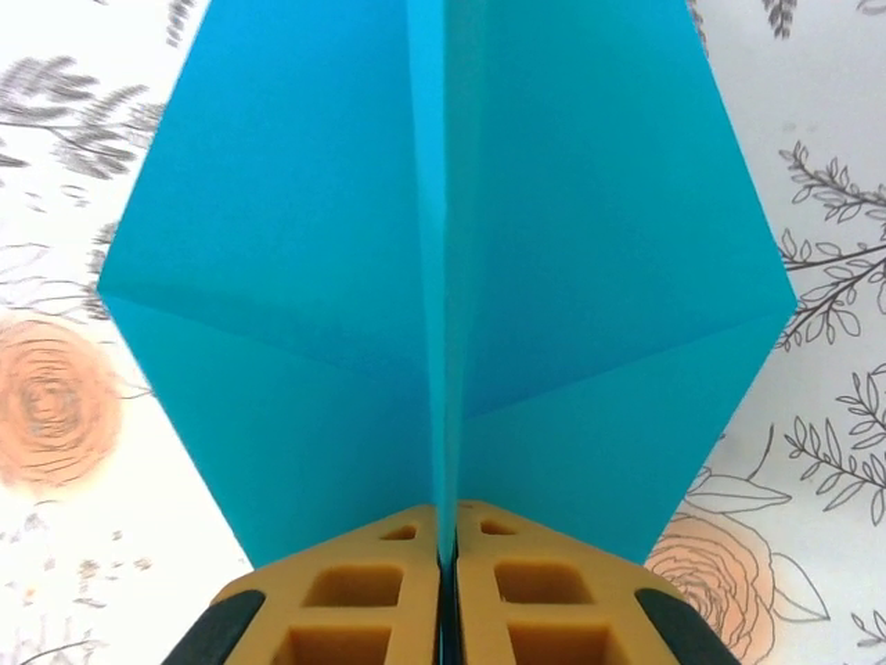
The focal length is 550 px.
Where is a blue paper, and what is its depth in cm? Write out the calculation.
Location: (533, 273)
Opposite edges: (100, 283), (788, 283)
Size in pixels = 788 - 100 = 688 px
True size ≈ 10.7 cm
Depth = focal length · true size / size in pixels = 550 · 10.7 / 688 = 8.6 cm
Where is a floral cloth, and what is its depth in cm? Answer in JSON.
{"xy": [118, 546], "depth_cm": 12.7}
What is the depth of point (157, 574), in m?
0.13
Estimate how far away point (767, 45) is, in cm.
10.2
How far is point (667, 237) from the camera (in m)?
0.09
